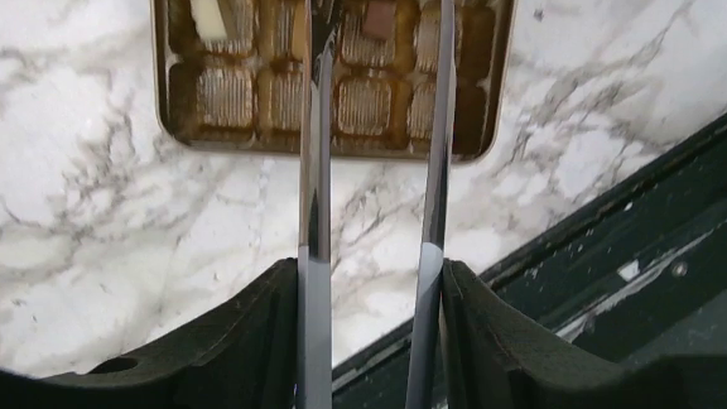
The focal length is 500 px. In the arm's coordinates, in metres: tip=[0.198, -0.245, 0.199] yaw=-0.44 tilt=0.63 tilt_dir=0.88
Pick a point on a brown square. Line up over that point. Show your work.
Brown square: pixel (380, 19)
Going straight down, the gripper lands at: (331, 162)
Gap right in the picture ≈ 0.028 m
Gap up in the picture ≈ 0.086 m
Picture right, in the arm's axes = (cos(yaw), sin(yaw)) = (cos(-0.44), sin(-0.44)) = (0.905, -0.426)
Picture up, in the arm's axes = (-sin(yaw), cos(yaw)) = (0.426, 0.905)
Move = gap right × picture right + gap up × picture up = 0.028 × (0.905, -0.426) + 0.086 × (0.426, 0.905) = (0.062, 0.066) m
Target = tip + move = (0.198, -0.245) + (0.062, 0.066) = (0.260, -0.179) m
Length of the move = √(0.062² + 0.066²) = 0.091 m
Already lined up (within 0.02 m)? 0.091 ≥ 0.02, so no
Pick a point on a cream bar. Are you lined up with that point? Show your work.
Cream bar: pixel (210, 10)
Going straight down, the gripper lands at: (331, 162)
Gap right in the picture ≈ -0.065 m
Gap up in the picture ≈ 0.090 m
Picture right, in the arm's axes = (cos(yaw), sin(yaw)) = (cos(-0.44), sin(-0.44)) = (0.905, -0.426)
Picture up, in the arm's axes = (-sin(yaw), cos(yaw)) = (0.426, 0.905)
Move = gap right × picture right + gap up × picture up = -0.065 × (0.905, -0.426) + 0.090 × (0.426, 0.905) = (-0.020, 0.109) m
Target = tip + move = (0.198, -0.245) + (-0.020, 0.109) = (0.178, -0.136) m
Length of the move = √((-0.020)² + 0.109²) = 0.111 m
Lined up (within 0.02 m)? 0.111 ≥ 0.02, so no
